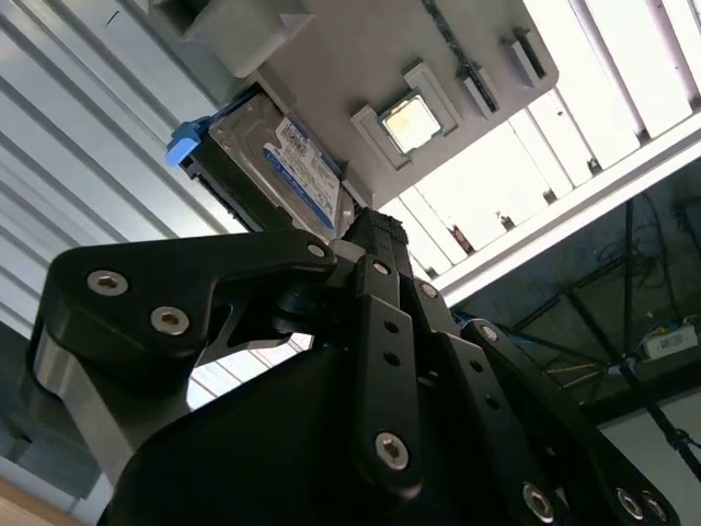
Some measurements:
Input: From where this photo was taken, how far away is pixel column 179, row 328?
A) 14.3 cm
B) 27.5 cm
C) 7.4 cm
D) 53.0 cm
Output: C)
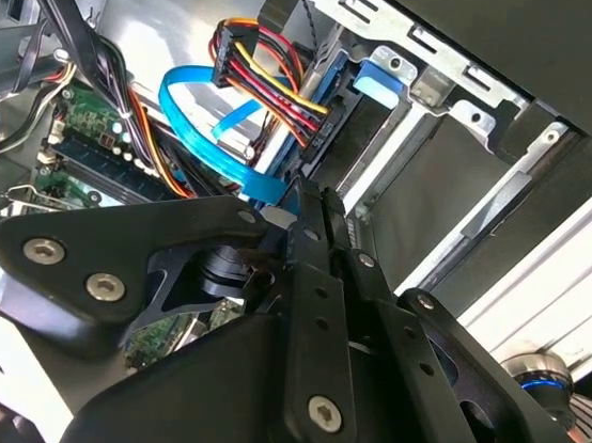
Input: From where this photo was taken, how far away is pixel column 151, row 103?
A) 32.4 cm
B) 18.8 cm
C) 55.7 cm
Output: A)
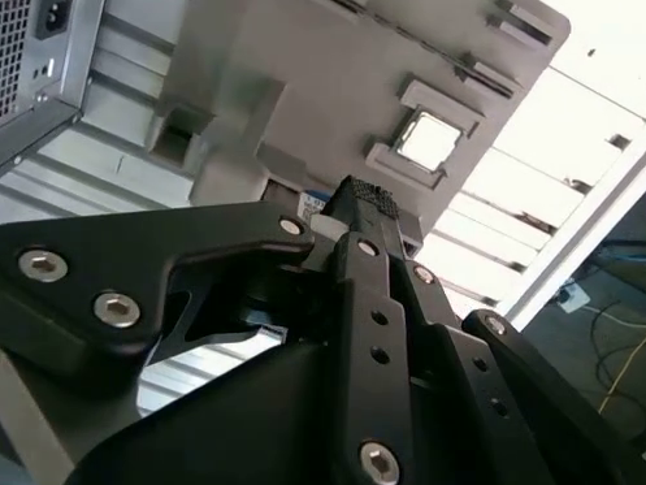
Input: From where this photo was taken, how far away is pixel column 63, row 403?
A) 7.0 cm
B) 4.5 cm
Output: A)
